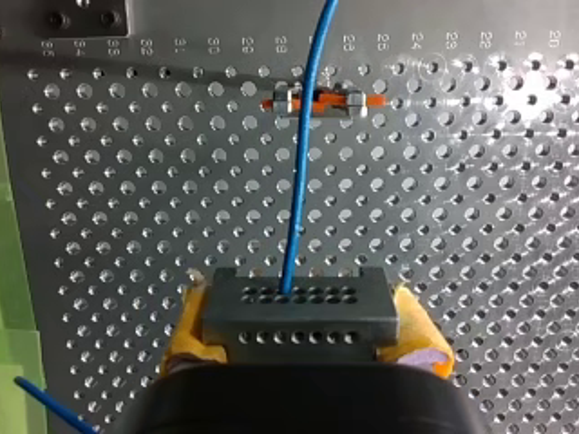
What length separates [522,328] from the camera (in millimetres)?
372

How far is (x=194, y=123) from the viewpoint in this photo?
33.8cm

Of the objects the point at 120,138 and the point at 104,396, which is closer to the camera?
the point at 120,138

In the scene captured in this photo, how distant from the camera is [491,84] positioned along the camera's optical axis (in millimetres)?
330

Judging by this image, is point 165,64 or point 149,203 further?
point 149,203

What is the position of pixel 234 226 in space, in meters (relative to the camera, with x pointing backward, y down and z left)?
(-0.355, 0.007, 0.036)

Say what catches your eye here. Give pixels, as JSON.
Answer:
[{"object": "clip", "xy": [315, 100]}, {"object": "blue cable", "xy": [299, 181]}, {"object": "grey connector", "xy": [299, 308]}]

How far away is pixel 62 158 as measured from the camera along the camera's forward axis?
0.346 m

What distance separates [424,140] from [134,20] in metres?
0.188

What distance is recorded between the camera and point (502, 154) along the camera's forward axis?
1.116 feet

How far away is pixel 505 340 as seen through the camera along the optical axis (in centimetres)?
37.5

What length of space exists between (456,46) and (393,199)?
99 millimetres

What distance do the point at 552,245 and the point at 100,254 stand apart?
0.971 ft

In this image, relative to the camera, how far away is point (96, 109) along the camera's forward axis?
33.7 cm

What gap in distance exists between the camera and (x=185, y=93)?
33.3cm

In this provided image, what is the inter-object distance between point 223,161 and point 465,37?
0.533 feet

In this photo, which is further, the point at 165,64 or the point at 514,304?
the point at 514,304

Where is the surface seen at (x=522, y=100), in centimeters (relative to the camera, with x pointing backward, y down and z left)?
(-33.2, -7.0, -14.0)
